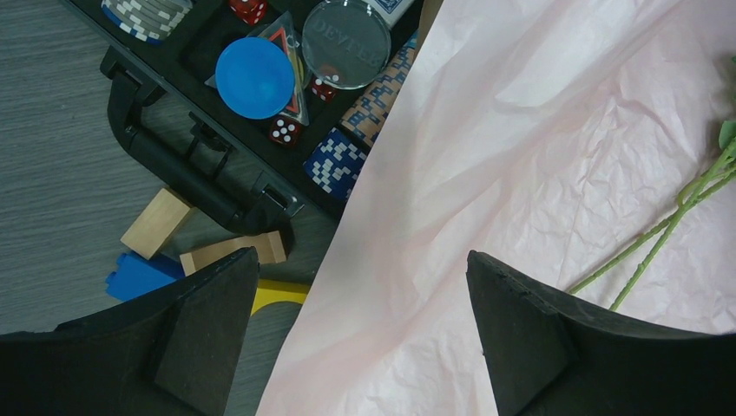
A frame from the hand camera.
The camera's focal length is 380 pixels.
[request] Would the gripper's fingertips need to travel more than 9.3 centimeters in a straight line to reach the black case near (x=149, y=69)?
[reply] yes
[request] Compared with the black case near (x=149, y=69), is the yellow block near (x=274, y=292) further right or left in the photo?
[reply] right
[request] Quick one: is the wooden block near (x=164, y=216) right or left of the gripper in the frame?
[reply] left
